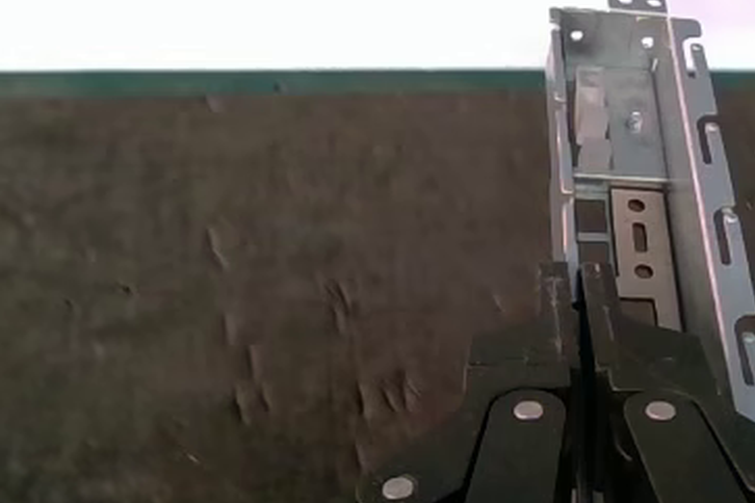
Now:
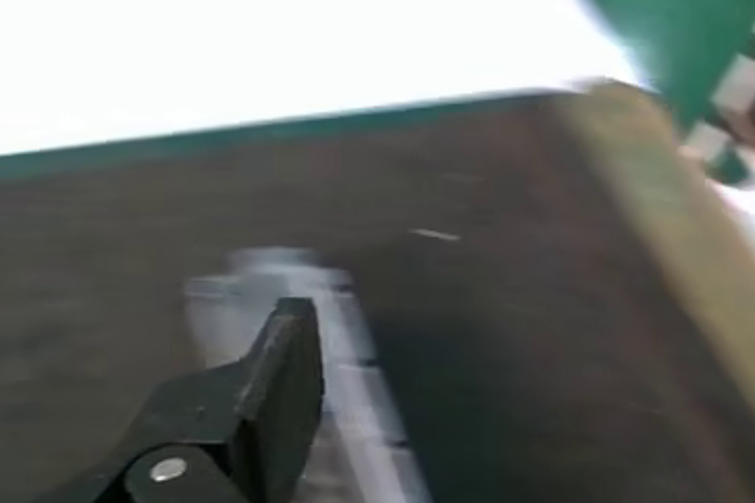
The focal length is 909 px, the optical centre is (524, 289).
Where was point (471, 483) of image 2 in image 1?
hidden
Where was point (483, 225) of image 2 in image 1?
out of view
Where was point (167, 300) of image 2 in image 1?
[448, 238]
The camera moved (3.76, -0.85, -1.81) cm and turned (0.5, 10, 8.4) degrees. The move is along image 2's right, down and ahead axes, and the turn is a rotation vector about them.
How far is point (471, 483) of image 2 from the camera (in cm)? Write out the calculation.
In image 1: hidden, so can't triangulate
Depth by eye ≈ 25.3 cm
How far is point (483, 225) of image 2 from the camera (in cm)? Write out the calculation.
In image 1: out of view, so can't triangulate
Depth by eye ≈ 30.8 cm
